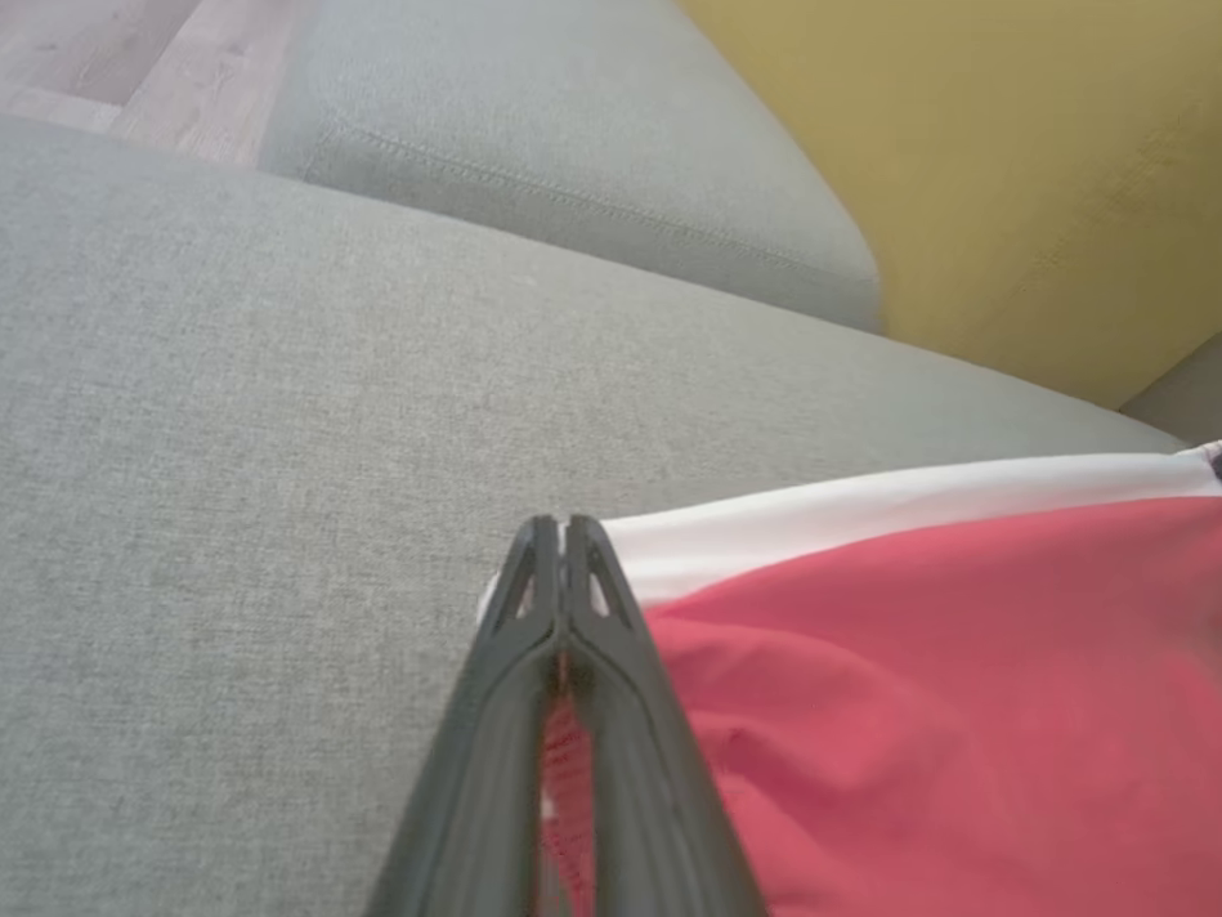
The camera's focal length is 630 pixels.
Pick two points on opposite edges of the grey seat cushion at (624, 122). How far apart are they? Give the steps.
Real size ~ 50.2 cm
Edge pixels: (305, 38), (817, 173)
Apparent size = sqrt((817 - 305)**2 + (173 - 38)**2) = 529 px
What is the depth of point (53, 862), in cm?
11.0
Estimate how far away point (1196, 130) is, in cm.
44.8
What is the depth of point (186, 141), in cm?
90.9
